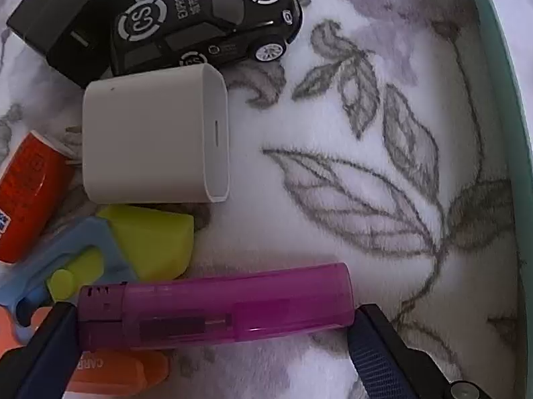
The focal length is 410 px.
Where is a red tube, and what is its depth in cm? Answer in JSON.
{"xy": [19, 193], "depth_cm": 14.9}
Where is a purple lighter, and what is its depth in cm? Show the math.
Pixel: (214, 307)
Opposite edges: (213, 276), (219, 344)
Span in the image = √((219 - 213)² + (344 - 276)²) = 68 px
Actual span ≈ 1.9 cm
Depth = focal length × actual span / span in the image = 410 × 1.9 / 68 = 11.5 cm
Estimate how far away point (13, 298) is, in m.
0.140
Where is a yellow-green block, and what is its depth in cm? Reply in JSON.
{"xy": [154, 239], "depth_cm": 13.2}
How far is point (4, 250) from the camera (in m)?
0.150
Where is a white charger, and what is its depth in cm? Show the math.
Pixel: (154, 135)
Opposite edges: (155, 70), (155, 203)
Span in the image = 203 - 70 = 133 px
Actual span ≈ 4.1 cm
Depth = focal length × actual span / span in the image = 410 × 4.1 / 133 = 12.6 cm
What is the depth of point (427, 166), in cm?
11.9
